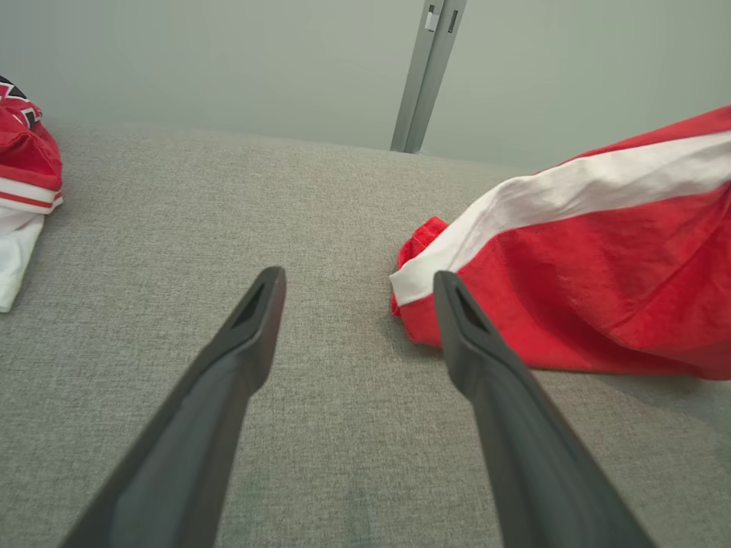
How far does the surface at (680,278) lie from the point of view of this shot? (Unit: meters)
0.202

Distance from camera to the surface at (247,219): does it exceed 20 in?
No

